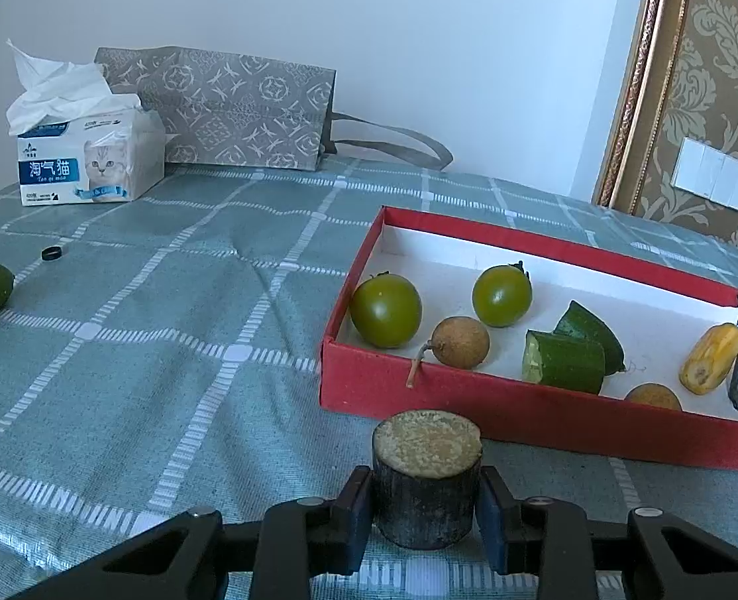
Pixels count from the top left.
Operator: Now find how far the point at (705, 375) is from the dark stump at (426, 479).
Robot: About 0.205 metres
Operator: I want to know how far the green checked cloth at (132, 382) is from the camera.
Robot: About 0.203 metres
Operator: Estimate the camera's range to the point at (54, 211).
Robot: About 0.385 metres
